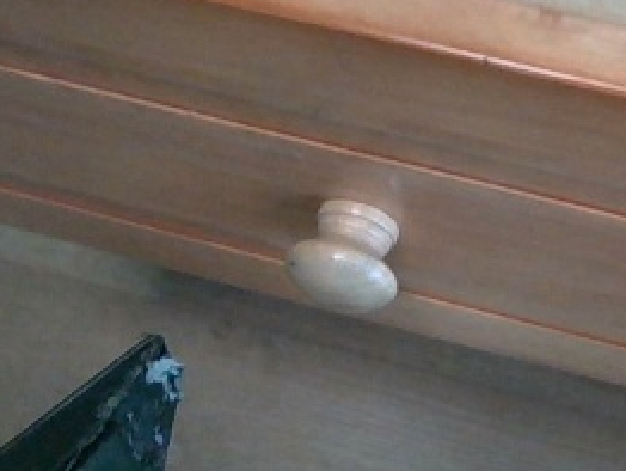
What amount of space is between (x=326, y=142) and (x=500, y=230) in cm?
4.1

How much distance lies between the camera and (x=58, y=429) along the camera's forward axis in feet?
0.294

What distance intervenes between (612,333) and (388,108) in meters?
0.094

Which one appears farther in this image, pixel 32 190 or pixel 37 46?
pixel 32 190

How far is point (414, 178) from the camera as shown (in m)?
0.190

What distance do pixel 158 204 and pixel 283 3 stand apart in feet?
0.322

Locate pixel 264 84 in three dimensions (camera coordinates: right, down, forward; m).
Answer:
(-0.009, -0.028, 0.180)

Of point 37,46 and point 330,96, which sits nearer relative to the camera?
point 330,96

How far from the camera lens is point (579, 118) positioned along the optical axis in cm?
15.4

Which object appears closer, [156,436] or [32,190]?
[156,436]

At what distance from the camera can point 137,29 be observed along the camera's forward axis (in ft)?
0.584

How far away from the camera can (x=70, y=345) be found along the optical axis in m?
0.571

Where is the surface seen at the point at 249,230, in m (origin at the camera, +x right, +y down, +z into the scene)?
(-0.015, -0.002, 0.241)

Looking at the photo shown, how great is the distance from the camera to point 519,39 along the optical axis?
0.149 meters

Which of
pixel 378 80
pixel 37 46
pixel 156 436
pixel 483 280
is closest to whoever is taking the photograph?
pixel 156 436

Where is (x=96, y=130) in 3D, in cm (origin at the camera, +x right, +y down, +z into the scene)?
(-4.7, -2.4, 22.0)

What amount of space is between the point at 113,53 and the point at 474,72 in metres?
0.074

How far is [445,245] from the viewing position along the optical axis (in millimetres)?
212

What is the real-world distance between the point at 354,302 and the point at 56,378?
38.7 centimetres

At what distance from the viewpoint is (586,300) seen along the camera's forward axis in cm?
21.4

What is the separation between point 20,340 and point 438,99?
1.501 ft

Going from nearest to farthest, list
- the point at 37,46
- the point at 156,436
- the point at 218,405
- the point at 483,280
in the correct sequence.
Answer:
the point at 156,436 < the point at 37,46 < the point at 483,280 < the point at 218,405

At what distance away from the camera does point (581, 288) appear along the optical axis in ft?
0.687
